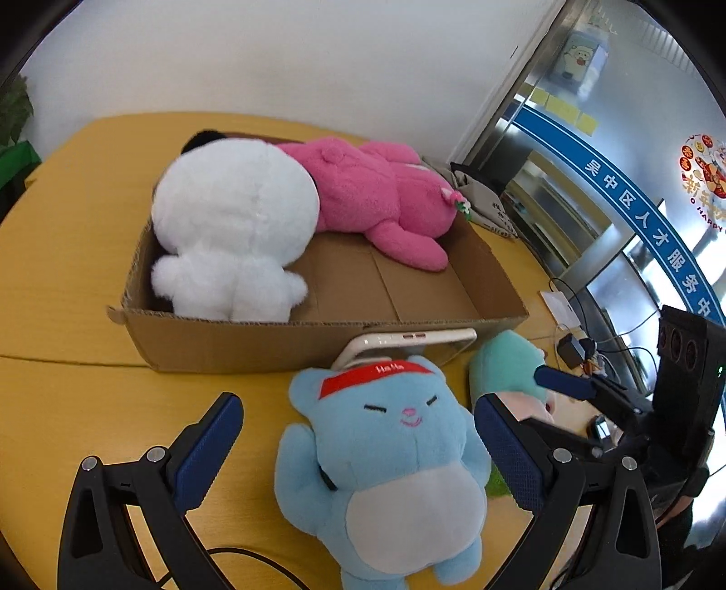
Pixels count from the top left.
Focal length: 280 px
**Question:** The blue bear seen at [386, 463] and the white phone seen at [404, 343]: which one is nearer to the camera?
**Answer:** The blue bear

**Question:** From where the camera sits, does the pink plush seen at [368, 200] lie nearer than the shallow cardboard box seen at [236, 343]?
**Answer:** No

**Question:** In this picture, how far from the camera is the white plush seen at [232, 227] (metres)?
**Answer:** Roughly 0.178 metres

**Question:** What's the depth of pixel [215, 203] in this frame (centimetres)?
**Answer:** Roughly 16.8 centimetres

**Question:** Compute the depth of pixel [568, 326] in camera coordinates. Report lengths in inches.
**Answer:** Roughly 22.6 inches

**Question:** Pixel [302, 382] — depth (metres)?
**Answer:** Roughly 0.217 metres

